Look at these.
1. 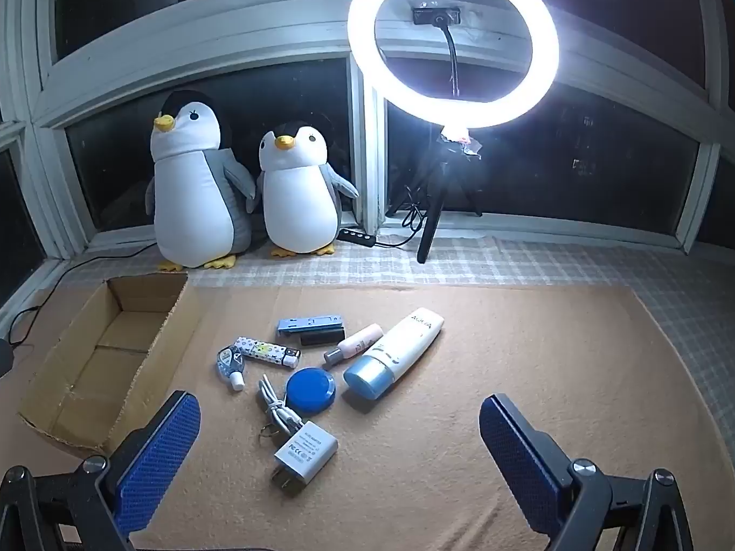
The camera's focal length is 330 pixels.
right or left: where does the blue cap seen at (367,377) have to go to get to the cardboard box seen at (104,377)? left
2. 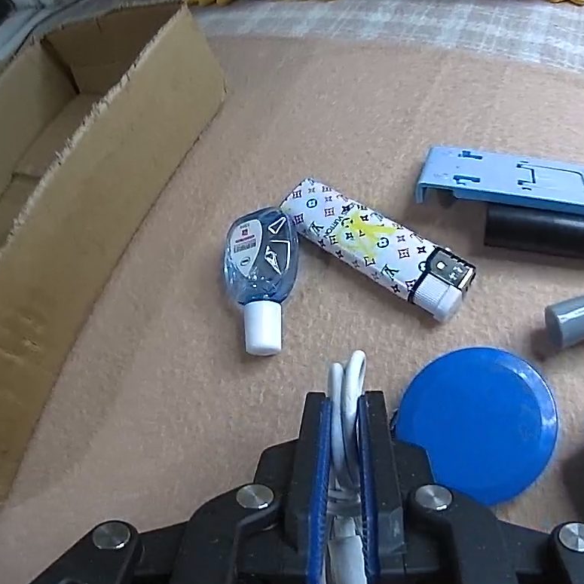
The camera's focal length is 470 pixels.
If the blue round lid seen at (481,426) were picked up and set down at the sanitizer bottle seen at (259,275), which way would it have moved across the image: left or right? left
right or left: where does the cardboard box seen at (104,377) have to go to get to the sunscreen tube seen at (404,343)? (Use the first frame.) right
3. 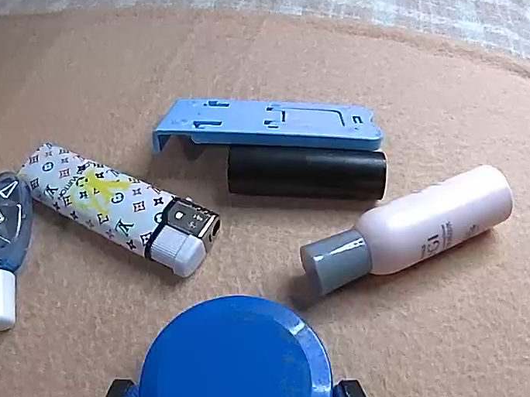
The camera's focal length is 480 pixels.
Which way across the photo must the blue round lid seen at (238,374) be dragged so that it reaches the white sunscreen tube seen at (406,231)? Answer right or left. right
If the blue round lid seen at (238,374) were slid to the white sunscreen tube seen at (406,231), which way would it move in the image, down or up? up
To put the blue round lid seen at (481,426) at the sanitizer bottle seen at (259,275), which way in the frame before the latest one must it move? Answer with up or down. up
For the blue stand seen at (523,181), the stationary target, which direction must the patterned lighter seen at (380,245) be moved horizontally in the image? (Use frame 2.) right
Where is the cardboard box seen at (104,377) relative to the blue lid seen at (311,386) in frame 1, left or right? left
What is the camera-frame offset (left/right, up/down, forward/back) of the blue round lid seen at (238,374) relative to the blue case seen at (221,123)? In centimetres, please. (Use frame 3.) right 0.5 centimetres, down 7.6 centimetres and back 4.3 centimetres
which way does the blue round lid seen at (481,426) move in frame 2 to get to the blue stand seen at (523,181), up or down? up
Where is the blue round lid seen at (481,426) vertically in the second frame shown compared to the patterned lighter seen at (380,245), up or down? down
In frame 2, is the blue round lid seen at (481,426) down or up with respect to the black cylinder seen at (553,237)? down
